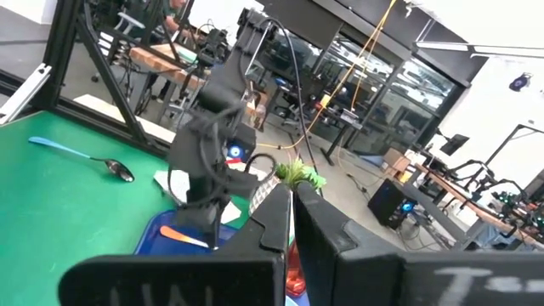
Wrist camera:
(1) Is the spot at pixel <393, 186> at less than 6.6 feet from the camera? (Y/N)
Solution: N
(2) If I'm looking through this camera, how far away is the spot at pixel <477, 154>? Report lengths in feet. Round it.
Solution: 12 feet
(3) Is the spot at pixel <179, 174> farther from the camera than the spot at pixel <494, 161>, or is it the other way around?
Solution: The spot at pixel <494, 161>
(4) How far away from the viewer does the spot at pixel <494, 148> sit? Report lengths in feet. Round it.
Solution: 11 feet
